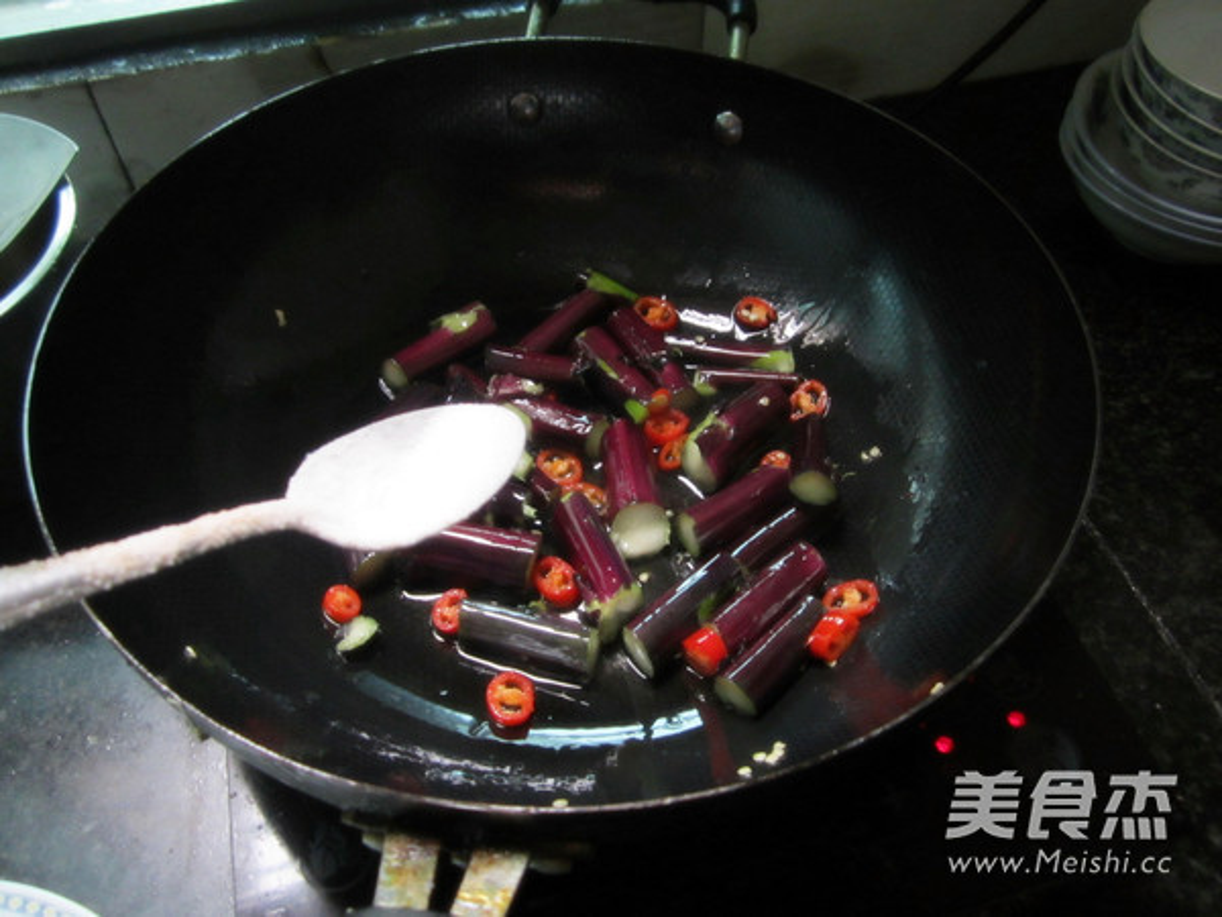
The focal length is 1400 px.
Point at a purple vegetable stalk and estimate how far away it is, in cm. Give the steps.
Position in the image: (705, 591)
Endpoints: (630, 655), (801, 510)
Span in the image = √((801 - 630)² + (655 - 510)²) = 224 px
Actual span ≈ 7.0 cm
Depth = focal length × actual span / span in the image = 1400 × 7.0 / 224 = 43.8 cm
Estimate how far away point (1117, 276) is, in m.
0.56
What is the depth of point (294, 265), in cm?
49.6
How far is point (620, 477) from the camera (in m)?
0.47
